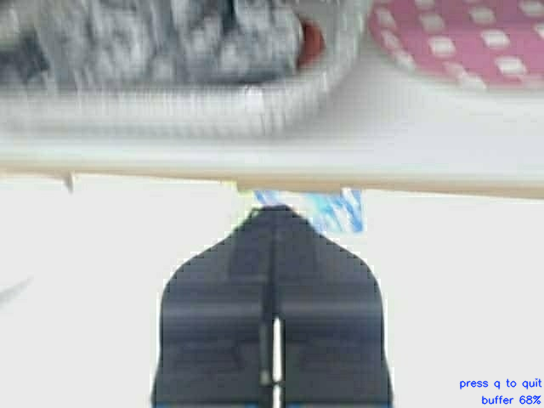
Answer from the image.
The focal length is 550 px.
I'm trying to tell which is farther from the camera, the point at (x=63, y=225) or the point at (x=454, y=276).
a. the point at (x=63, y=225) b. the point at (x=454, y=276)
a.
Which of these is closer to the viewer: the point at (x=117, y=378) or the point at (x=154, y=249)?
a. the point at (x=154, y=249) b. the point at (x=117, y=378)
b.
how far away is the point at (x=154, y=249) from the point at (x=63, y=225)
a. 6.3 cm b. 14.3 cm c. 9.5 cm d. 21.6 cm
b.
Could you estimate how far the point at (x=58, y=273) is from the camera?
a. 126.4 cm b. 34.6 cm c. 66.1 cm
c.
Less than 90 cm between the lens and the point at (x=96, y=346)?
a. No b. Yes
b.
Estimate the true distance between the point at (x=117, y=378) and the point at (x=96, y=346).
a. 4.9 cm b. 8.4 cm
a.
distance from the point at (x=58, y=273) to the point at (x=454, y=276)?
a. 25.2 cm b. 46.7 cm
b.
